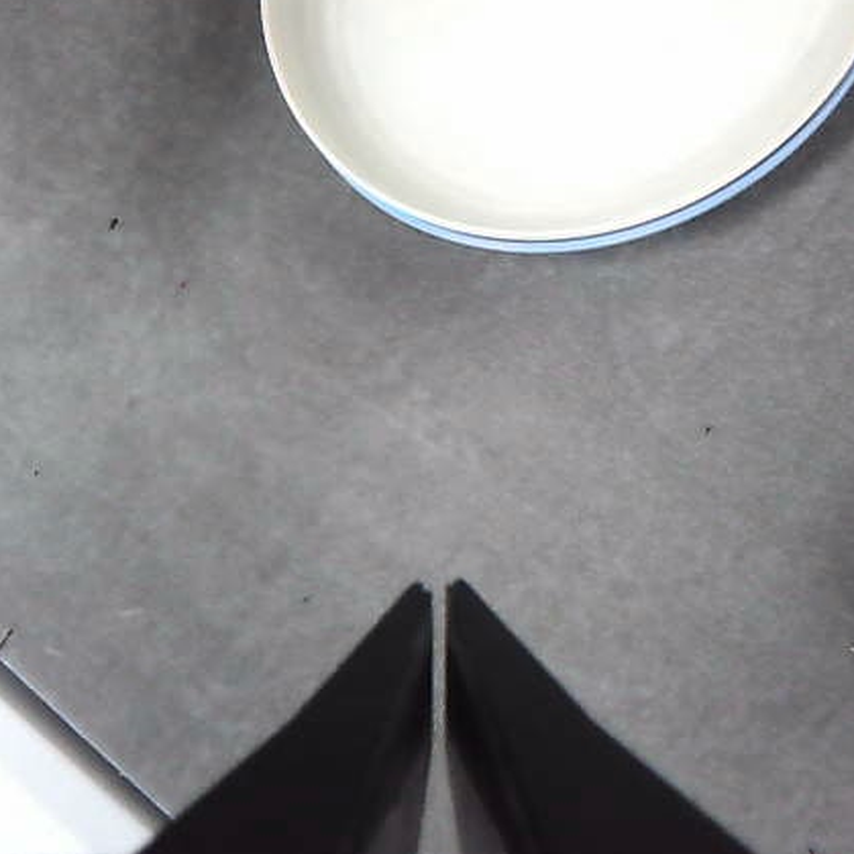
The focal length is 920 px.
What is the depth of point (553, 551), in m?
0.279
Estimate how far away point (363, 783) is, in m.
0.075
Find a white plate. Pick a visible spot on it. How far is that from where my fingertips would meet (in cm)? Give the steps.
Where the fingertips would meet: at (441, 613), depth ≈ 12.3 cm
White plate: at (528, 78), depth ≈ 31.2 cm
Forward = object depth - fingertip depth = 31.2 - 12.3 = 18.9 cm
Right of the fingertips ≈ 3.1 cm
Down from the fingertips ≈ -13.6 cm
Straight-line distance = √(forward² + right² + down²) = √(18.9² + 3.1² + (-13.6)²) = 23.5 cm
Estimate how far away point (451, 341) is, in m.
0.306
